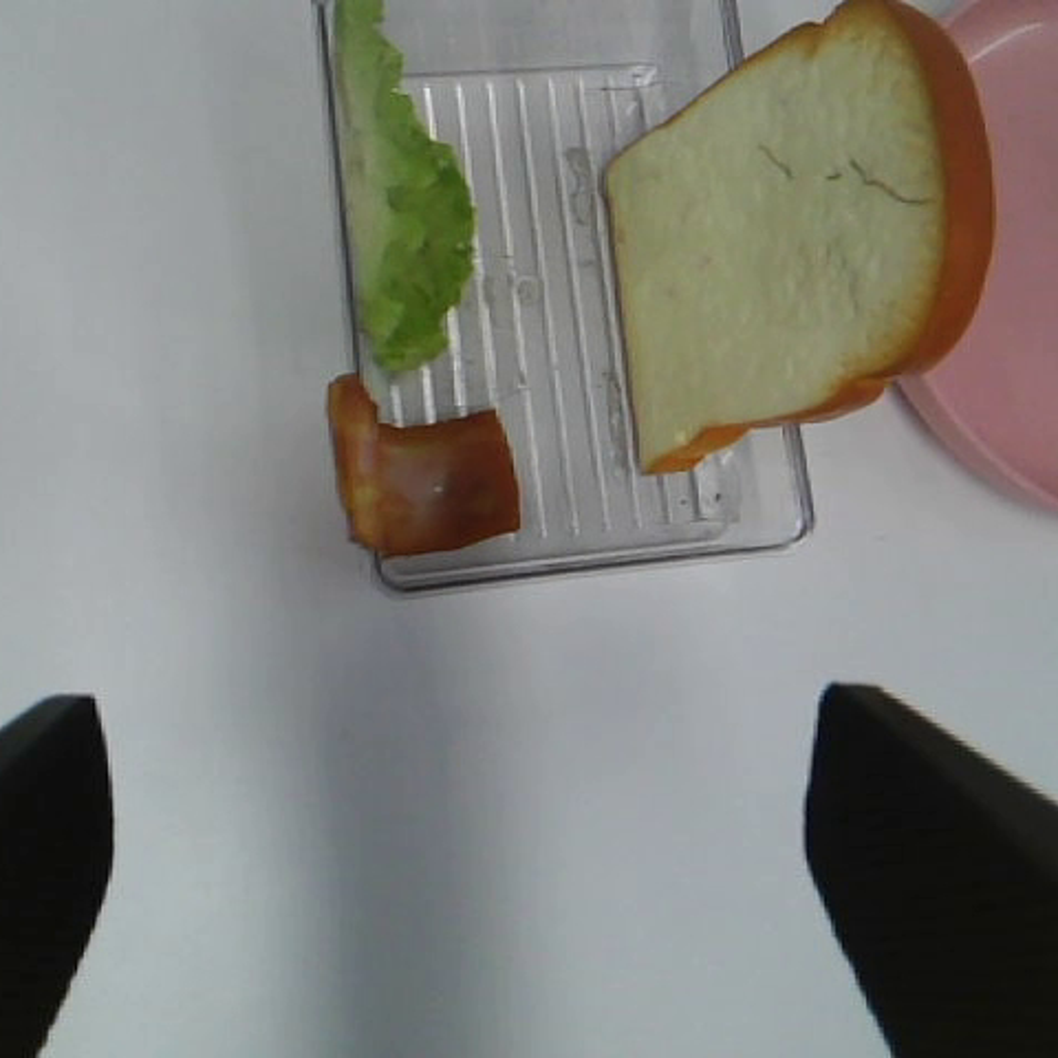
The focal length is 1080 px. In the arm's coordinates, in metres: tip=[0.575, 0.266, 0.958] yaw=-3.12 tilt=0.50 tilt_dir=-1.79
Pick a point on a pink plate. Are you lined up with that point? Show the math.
Pink plate: at (1050, 391)
Where the gripper would land: (345, 667)
Offset right in the image ≈ 0.248 m
Offset up in the image ≈ 0.101 m
Image right, in the arm's axes = (cos(yaw), sin(yaw)) = (cos(-3.12), sin(-3.12)) = (-1.000, -0.022)
Image up, in the arm's axes = (-sin(yaw), cos(yaw)) = (0.022, -1.000)
Move = offset right · image right + offset up · image up = 0.248 · (-1.000, -0.022) + 0.101 · (0.022, -1.000) = (-0.246, -0.106) m
New position = tip + move = (0.575, 0.266) + (-0.246, -0.106) = (0.329, 0.160) m
Length of the move = √((-0.246)² + (-0.106)²) = 0.268 m
Lined up (within 0.02 m)? 0.268 ≥ 0.02, so no
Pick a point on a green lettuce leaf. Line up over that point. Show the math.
Green lettuce leaf: at (408, 208)
Where the gripper would land: (345, 667)
Offset right in the image ≈ 0.010 m
Offset up in the image ≈ 0.125 m
Image right, in the arm's axes = (cos(yaw), sin(yaw)) = (cos(-3.12), sin(-3.12)) = (-1.000, -0.022)
Image up, in the arm's axes = (-sin(yaw), cos(yaw)) = (0.022, -1.000)
Move = offset right · image right + offset up · image up = 0.010 · (-1.000, -0.022) + 0.125 · (0.022, -1.000) = (-0.007, -0.125) m
New position = tip + move = (0.575, 0.266) + (-0.007, -0.125) = (0.568, 0.141) m
Length of the move = √((-0.007)² + (-0.125)²) = 0.125 m
Lined up to begin with (within 0.02 m)? 0.125 ≥ 0.02, so no
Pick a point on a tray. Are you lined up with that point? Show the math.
Tray: at (536, 122)
Where the gripper would land: (345, 667)
Offset right in the image ≈ 0.062 m
Offset up in the image ≈ 0.190 m
Image right, in the arm's axes = (cos(yaw), sin(yaw)) = (cos(-3.12), sin(-3.12)) = (-1.000, -0.022)
Image up, in the arm's axes = (-sin(yaw), cos(yaw)) = (0.022, -1.000)
Move = offset right · image right + offset up · image up = 0.062 · (-1.000, -0.022) + 0.190 · (0.022, -1.000) = (-0.058, -0.191) m
New position = tip + move = (0.575, 0.266) + (-0.058, -0.191) = (0.517, 0.075) m
Length of the move = √((-0.058)² + (-0.191)²) = 0.200 m
Lined up (within 0.02 m)? 0.200 ≥ 0.02, so no
